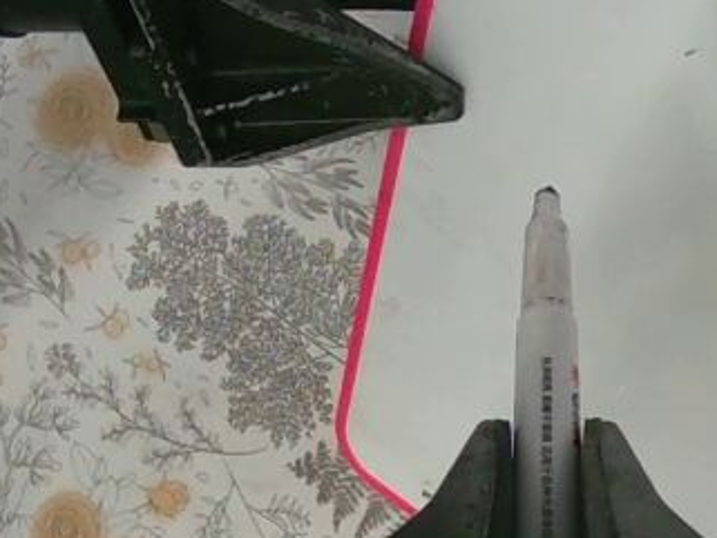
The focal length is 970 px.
The depth of point (16,376) is 54cm.
Behind point (541,302), at a greater camera distance, sits point (331,188), by 35cm.
Comparing how far the grey-and-black marker at (546,318) and point (262,492) are from the camera, the farther is point (262,492).
Point (628,329) appears at a camera distance of 29cm.
Point (289,231) has a depth from the camera of 50cm.
